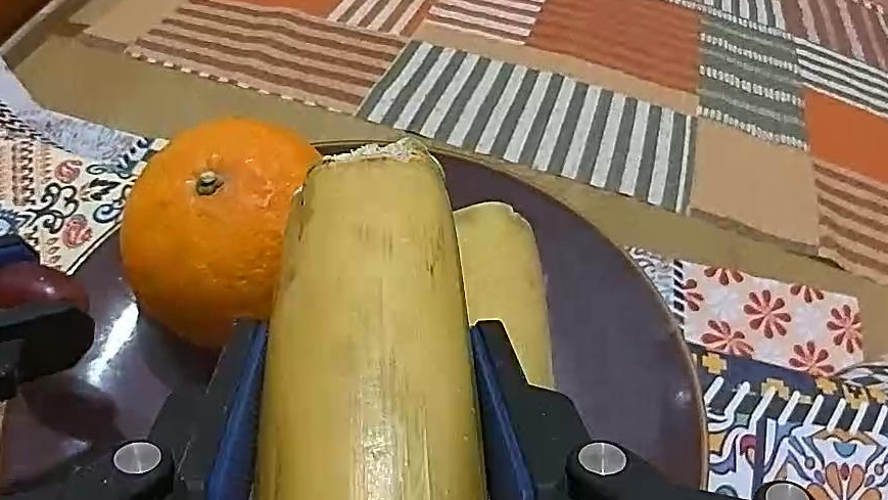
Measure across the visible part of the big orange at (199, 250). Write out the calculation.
Real size: about 6.0 cm
Endpoints: (173, 331), (242, 119)
Apparent size = sqrt((242 - 173)^2 + (331 - 119)^2) = 223 px
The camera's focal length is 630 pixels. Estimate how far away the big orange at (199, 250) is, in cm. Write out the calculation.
Depth = focal length * real size / apparent size = 630 * 6.0 / 223 = 17.0 cm
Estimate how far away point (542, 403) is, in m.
0.09
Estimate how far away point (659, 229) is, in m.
0.44
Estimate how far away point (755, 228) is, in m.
0.44
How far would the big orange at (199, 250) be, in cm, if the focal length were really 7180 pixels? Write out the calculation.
Depth = focal length * real size / apparent size = 7180 * 6.0 / 223 = 193.2 cm
